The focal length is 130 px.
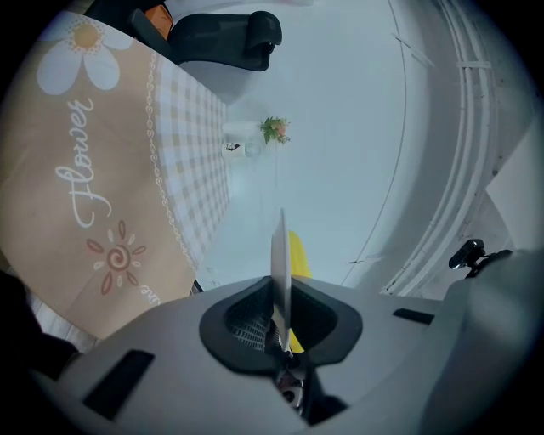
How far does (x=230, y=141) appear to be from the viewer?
24.62 inches

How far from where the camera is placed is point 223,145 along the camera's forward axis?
612 millimetres

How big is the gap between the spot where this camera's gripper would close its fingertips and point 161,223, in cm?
29.1

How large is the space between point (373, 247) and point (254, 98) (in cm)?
196.1

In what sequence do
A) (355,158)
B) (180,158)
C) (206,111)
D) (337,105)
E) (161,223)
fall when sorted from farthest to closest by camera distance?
(355,158), (337,105), (206,111), (180,158), (161,223)

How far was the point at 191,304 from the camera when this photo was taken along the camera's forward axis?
5.9 centimetres

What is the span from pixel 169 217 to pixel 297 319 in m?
0.337

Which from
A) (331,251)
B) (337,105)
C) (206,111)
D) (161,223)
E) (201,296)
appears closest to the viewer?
(201,296)

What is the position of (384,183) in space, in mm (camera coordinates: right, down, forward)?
(1011, -294, 940)

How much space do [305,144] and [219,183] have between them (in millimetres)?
591

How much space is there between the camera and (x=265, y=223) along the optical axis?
105.3cm

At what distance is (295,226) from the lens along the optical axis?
42.98 inches

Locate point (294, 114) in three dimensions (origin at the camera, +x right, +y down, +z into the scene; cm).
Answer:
(12.8, -62.8, 67.0)

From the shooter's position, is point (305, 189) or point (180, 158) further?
point (305, 189)

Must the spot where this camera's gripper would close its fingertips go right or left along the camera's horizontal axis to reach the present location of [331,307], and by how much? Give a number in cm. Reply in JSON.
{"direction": "right", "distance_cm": 2.3}

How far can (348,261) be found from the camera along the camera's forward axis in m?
1.458

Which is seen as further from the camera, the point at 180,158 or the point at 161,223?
the point at 180,158

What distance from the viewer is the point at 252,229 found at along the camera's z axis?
1.074 m

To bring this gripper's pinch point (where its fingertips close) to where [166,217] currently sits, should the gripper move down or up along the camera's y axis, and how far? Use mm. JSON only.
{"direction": "up", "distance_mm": 47}

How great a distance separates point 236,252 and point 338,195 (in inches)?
41.58

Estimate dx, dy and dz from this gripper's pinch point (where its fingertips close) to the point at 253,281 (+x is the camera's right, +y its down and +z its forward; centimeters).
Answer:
(-2.4, -0.1, -1.6)

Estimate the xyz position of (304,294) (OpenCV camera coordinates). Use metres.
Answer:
(0.020, 0.052, 0.075)

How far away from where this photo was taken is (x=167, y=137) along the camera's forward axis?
0.740 feet

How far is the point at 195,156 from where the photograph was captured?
0.377 metres

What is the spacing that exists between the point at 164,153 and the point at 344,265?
1.907m

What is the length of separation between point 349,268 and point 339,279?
0.269 metres

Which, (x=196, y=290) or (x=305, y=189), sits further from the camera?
(x=196, y=290)
